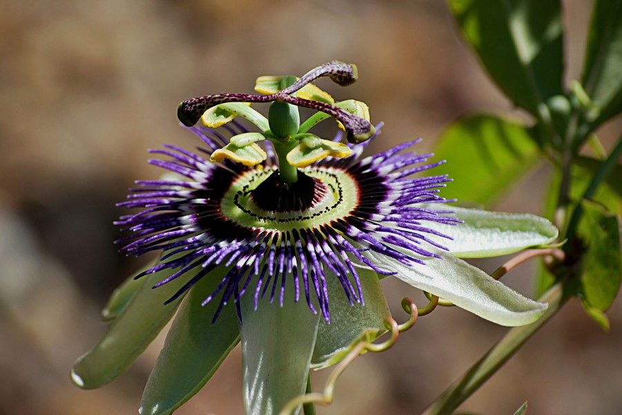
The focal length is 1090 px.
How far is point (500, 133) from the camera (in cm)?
24.0
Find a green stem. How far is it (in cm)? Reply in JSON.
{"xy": [283, 160], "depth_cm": 18.8}
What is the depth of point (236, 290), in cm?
17.0
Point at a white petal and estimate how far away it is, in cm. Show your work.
Location: (491, 232)
Opposite edges: (426, 224), (557, 234)
Span in the image = sqrt((557 - 426)^2 + (234 - 224)^2) = 131 px
Physical span: about 2.2 cm
Distance = focal length * physical span / span in the image = 1090 * 2.2 / 131 = 18.3 cm
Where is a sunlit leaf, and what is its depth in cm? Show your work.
Location: (484, 158)
Opposite edges: (441, 173), (531, 140)
Span in the image = sqrt((531 - 441)^2 + (173 - 140)^2) = 96 px
Physical span: about 2.1 cm
Distance = focal length * physical span / span in the image = 1090 * 2.1 / 96 = 23.8 cm
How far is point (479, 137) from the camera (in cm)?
24.4
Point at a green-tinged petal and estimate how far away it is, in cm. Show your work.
Location: (466, 288)
Opposite edges: (365, 252), (540, 315)
Span in the image = sqrt((540 - 365)^2 + (315 - 252)^2) = 186 px
Physical span: about 2.9 cm
Distance = focal length * physical span / span in the image = 1090 * 2.9 / 186 = 17.0 cm
